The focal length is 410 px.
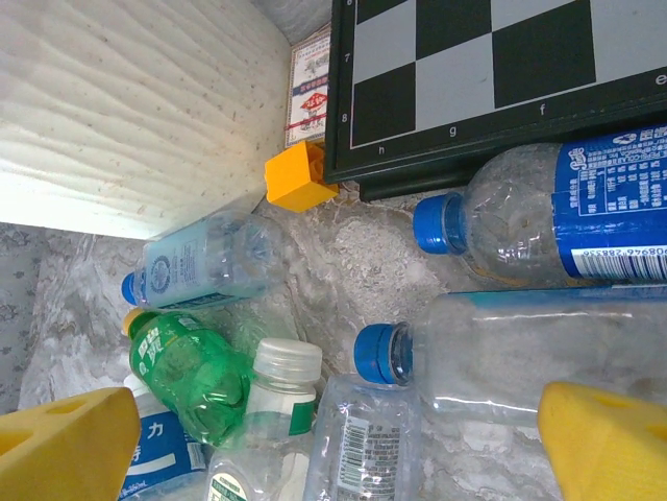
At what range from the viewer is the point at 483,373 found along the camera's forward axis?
0.156 meters

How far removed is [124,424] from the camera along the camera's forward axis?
0.292 feet

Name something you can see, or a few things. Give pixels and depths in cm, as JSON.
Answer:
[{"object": "green bottle", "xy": [188, 376], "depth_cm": 26.7}, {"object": "small yellow cube", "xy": [297, 176], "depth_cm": 26.7}, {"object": "red-white box", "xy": [310, 89], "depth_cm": 29.3}, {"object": "white-capped bottle", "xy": [275, 382], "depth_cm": 23.3}, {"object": "blue cap", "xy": [374, 354], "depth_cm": 20.0}, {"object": "blue-labelled bottle", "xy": [584, 208], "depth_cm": 14.1}]

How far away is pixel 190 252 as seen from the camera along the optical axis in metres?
0.281

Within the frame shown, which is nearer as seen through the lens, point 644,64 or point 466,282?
point 644,64

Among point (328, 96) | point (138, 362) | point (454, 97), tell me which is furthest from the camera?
point (138, 362)

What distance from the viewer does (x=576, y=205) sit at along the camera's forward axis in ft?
0.469

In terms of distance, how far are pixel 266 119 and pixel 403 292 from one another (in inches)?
6.26

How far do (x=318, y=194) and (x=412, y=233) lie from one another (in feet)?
0.239

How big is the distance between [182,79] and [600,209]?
225 mm

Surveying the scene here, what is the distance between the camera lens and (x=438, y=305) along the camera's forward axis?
0.175 m

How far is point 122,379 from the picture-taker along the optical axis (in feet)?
1.361

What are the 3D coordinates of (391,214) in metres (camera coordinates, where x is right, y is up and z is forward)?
(0.035, 0.023, 0.256)

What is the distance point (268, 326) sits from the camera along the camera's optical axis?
0.997 feet

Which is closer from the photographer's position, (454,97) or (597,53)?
(597,53)

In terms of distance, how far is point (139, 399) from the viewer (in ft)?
0.999

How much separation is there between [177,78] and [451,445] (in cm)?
25.4

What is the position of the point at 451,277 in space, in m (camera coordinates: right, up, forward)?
(0.065, -0.014, 0.226)
